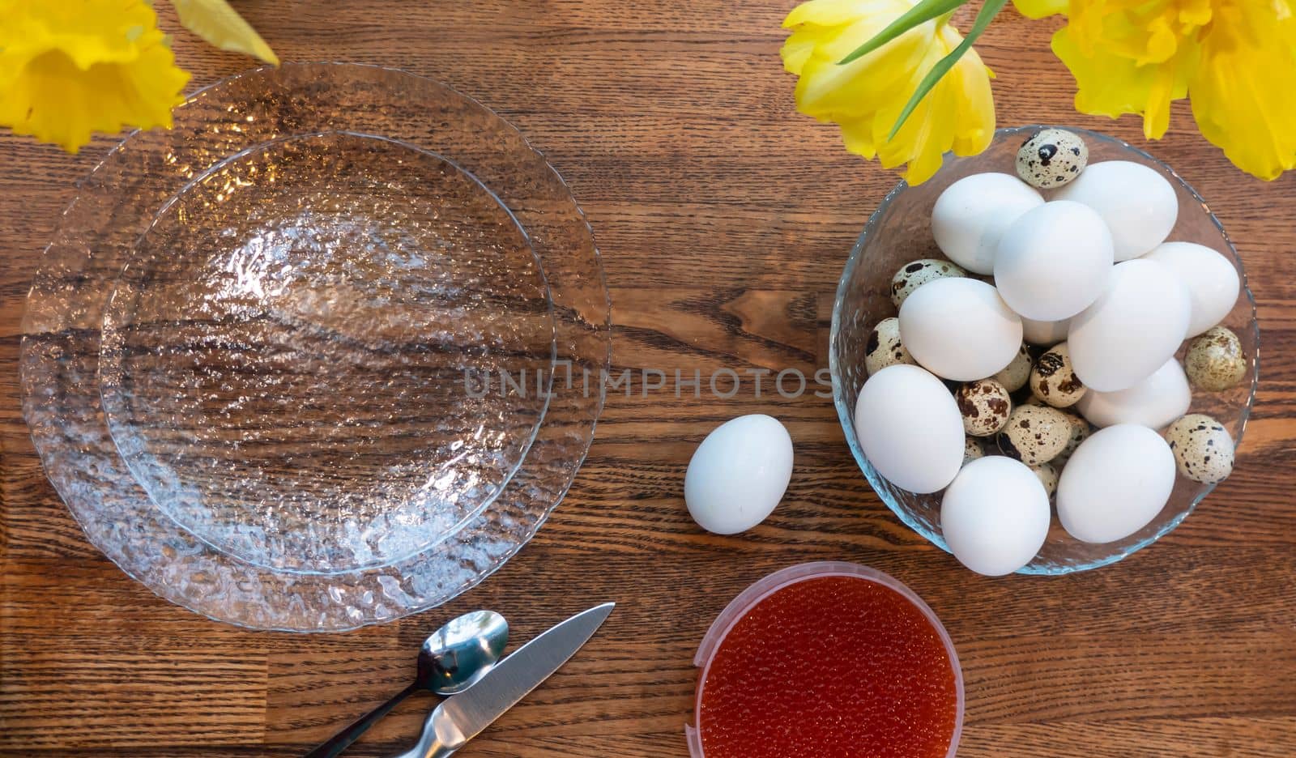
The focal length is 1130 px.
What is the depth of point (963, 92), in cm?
37.3
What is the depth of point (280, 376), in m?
0.53
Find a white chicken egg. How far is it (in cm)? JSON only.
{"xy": [1131, 325], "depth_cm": 45.1}
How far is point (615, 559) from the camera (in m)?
0.54
